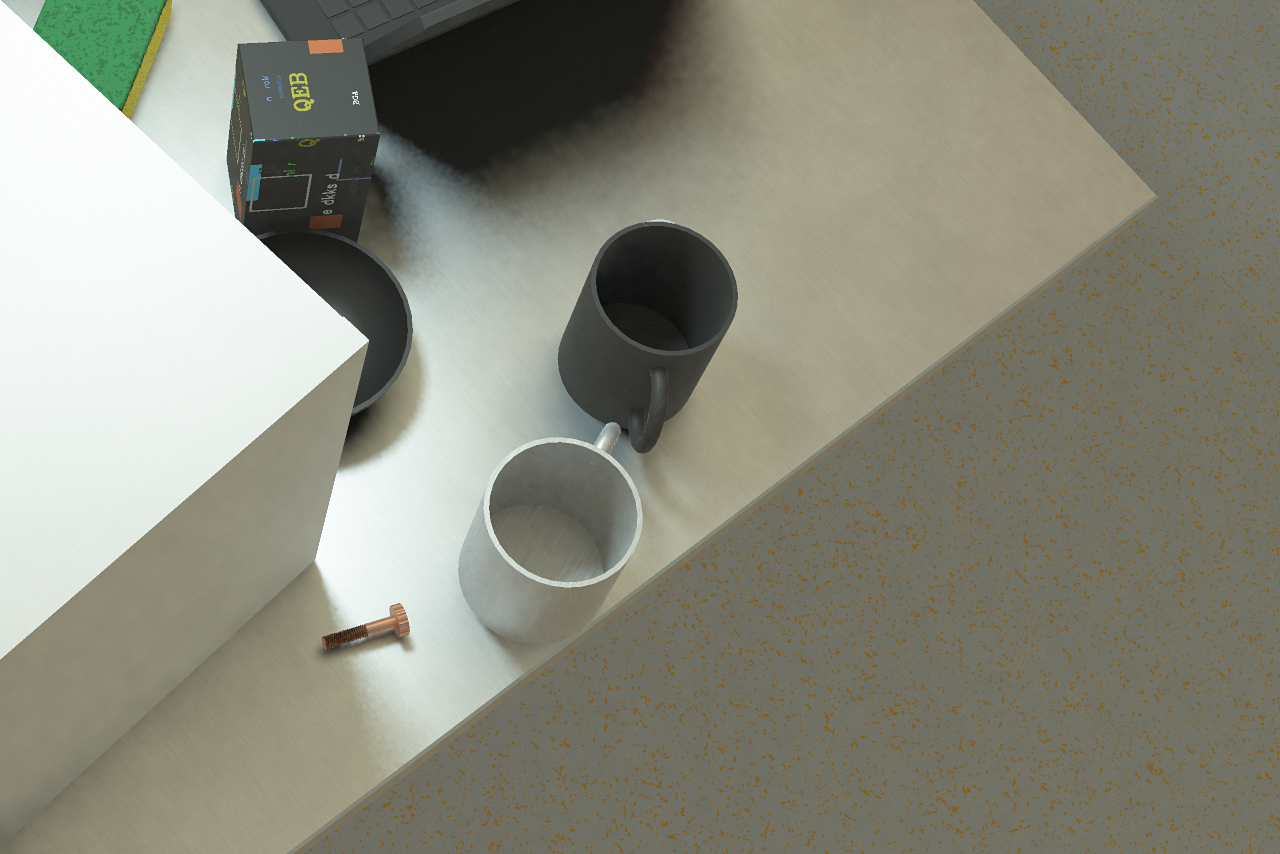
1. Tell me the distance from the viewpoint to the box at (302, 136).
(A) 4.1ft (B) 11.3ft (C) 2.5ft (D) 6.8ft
A
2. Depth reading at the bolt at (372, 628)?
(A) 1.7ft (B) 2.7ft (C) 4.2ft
C
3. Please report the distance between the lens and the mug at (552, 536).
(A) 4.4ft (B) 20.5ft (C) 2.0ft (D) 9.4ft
A
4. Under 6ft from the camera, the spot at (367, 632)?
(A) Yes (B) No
A
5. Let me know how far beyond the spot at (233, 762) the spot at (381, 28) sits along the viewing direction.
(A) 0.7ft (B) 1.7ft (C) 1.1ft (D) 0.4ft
A
